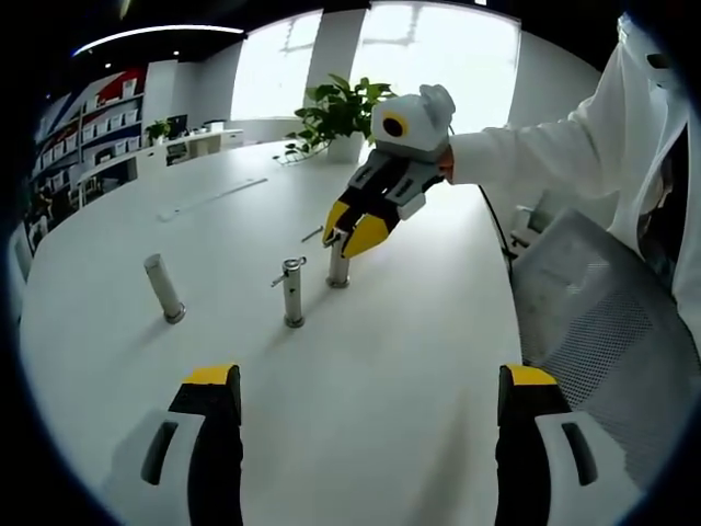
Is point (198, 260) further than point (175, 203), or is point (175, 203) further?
point (175, 203)

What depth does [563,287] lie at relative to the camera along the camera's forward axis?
0.778 ft

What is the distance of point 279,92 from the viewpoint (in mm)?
2502

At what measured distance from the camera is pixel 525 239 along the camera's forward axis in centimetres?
147.2

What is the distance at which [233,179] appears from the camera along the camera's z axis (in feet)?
1.681

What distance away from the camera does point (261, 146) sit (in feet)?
3.309

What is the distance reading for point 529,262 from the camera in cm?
31.7

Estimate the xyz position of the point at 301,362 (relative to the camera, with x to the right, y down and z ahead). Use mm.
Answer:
(-50, 74, 169)

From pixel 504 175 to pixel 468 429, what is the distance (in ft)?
0.944

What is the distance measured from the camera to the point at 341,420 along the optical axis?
0.136m

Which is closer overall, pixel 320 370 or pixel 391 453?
pixel 391 453

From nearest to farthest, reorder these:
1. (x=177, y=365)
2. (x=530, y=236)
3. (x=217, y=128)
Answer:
1. (x=177, y=365)
2. (x=530, y=236)
3. (x=217, y=128)

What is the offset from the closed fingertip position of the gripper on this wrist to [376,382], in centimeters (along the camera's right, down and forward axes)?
(0.5, 3.0, 5.0)

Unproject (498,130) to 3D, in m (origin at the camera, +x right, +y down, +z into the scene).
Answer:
(0.175, -0.181, 0.228)

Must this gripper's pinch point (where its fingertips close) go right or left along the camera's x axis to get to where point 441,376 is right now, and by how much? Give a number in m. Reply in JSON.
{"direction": "right", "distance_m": 0.063}

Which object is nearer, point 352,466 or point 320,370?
point 352,466

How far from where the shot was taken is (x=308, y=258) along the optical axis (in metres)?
0.283

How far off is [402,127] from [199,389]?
9.54 inches

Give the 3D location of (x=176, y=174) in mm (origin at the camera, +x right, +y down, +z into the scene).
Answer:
(-624, -312, 533)

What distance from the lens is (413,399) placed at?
0.157 meters

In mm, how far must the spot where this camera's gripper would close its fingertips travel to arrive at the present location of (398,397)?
61

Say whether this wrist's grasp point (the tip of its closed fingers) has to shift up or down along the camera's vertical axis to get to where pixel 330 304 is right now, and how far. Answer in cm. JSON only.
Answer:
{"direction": "up", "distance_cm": 2.4}

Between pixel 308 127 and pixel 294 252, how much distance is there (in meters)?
0.647

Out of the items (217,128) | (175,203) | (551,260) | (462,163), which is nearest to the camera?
(462,163)

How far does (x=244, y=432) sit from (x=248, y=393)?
3.1 cm

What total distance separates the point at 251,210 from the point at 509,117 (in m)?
2.516

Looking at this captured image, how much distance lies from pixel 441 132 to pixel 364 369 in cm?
23.1
